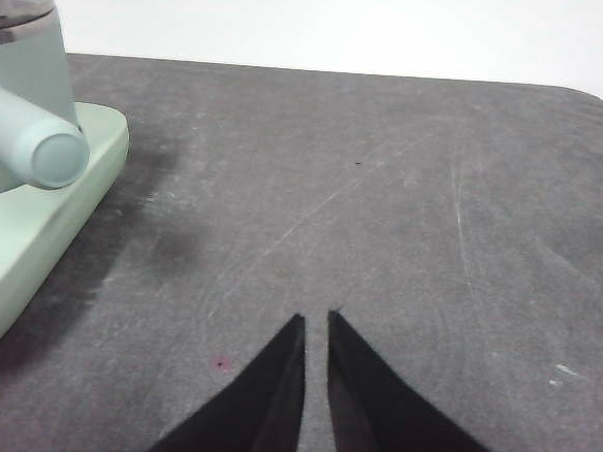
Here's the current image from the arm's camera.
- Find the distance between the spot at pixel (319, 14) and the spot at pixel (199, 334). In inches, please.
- 20.3 in
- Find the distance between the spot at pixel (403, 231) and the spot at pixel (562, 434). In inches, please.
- 6.7 in
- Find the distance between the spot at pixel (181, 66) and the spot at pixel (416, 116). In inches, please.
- 13.1 in
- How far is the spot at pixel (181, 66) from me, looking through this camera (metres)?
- 0.650 m
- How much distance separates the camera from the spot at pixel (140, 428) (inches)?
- 8.6 in
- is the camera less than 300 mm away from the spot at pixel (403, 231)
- nope
